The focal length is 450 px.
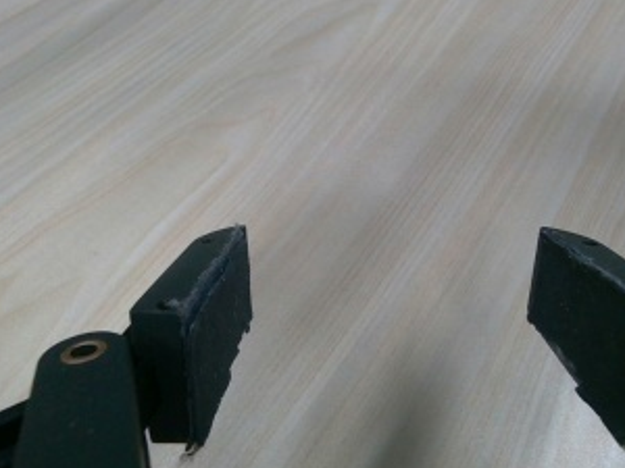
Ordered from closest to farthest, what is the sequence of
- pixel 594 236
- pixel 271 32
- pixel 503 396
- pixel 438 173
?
pixel 503 396 → pixel 594 236 → pixel 438 173 → pixel 271 32

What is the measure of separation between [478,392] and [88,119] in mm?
197

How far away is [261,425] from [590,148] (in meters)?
0.162

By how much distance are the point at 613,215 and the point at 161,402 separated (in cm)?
16.2

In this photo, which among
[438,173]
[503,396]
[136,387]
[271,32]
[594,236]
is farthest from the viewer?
[271,32]

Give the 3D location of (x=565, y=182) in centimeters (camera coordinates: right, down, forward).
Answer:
(9.8, -2.0, 16.7)

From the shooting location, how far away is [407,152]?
0.601 ft

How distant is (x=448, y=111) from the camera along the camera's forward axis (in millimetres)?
193

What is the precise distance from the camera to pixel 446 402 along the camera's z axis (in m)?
0.131

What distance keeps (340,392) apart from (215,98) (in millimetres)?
143

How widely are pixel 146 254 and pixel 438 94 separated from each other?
0.457ft

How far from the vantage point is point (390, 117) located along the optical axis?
0.637ft

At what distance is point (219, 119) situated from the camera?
0.204 m

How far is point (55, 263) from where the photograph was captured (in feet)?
0.567

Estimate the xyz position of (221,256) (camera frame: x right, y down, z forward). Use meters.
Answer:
(-0.017, 0.004, 0.088)

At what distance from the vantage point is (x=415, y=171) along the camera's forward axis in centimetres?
17.8

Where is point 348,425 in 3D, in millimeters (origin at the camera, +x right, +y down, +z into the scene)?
(11, 56, 131)

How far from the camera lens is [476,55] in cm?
21.1

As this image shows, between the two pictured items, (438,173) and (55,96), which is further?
(55,96)

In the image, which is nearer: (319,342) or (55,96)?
(319,342)

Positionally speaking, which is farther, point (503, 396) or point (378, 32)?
point (378, 32)

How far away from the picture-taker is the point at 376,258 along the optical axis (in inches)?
6.26

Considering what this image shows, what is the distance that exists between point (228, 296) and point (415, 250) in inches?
3.48
